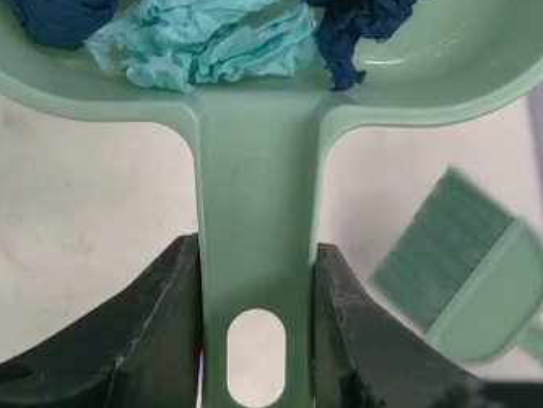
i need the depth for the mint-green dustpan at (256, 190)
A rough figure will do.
Maybe 0.13 metres.
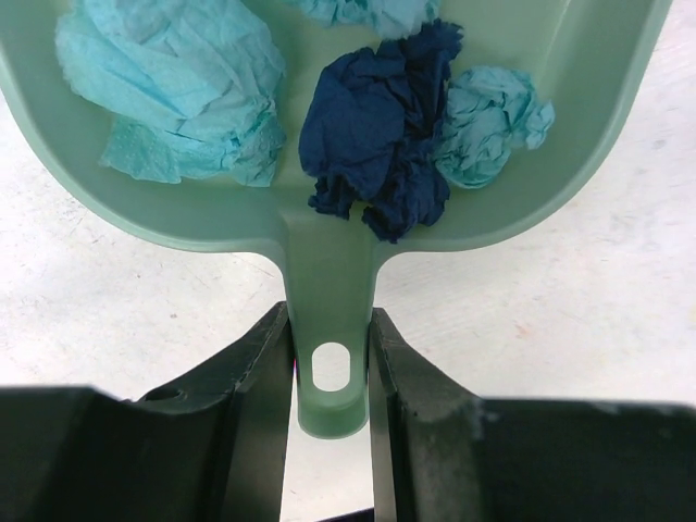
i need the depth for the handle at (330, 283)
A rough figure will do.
Maybe 0.12 metres.
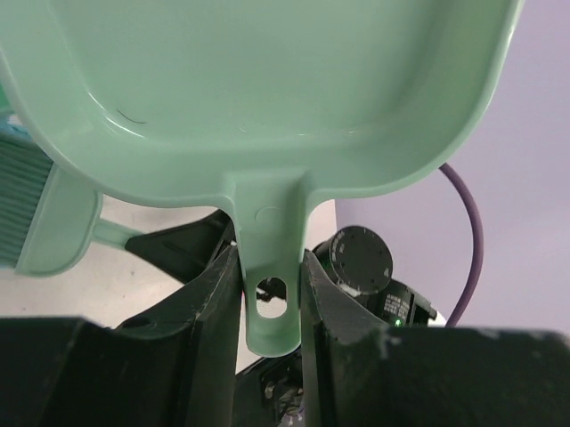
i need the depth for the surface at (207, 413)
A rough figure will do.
Maybe 0.08 metres.
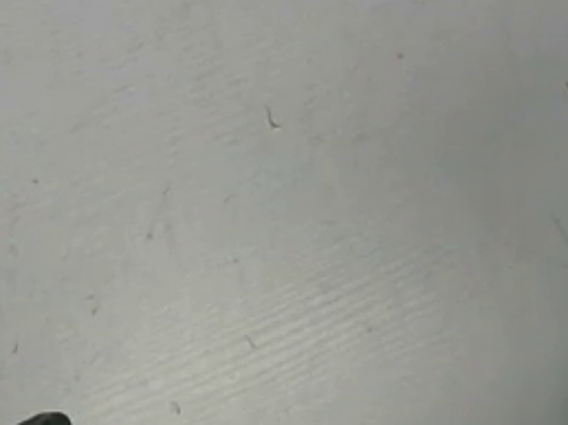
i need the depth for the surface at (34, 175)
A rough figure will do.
Maybe 0.36 metres.
